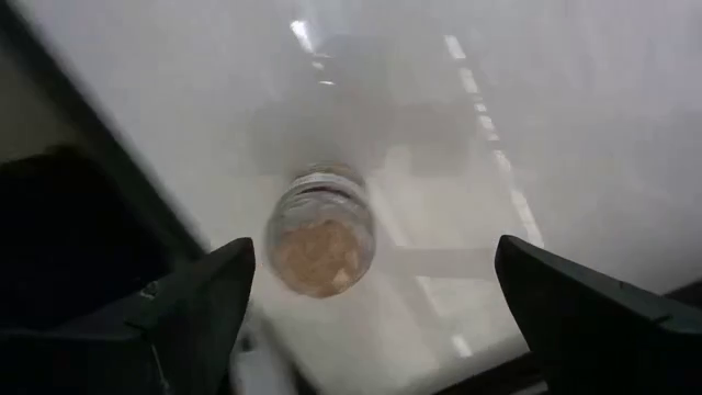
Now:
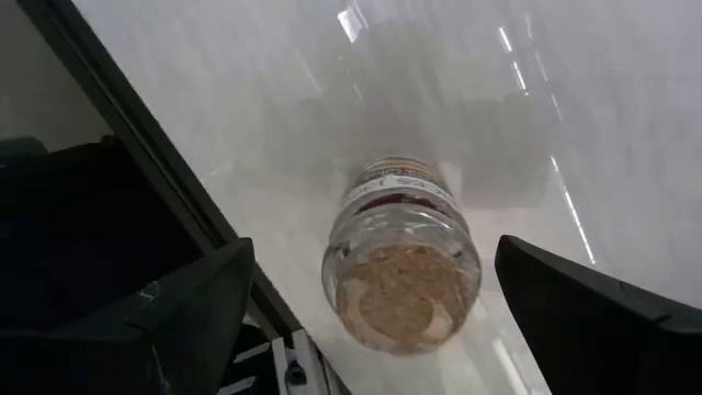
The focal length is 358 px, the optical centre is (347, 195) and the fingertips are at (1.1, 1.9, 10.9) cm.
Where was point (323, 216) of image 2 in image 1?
[267, 198]
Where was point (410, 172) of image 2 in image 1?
[334, 171]
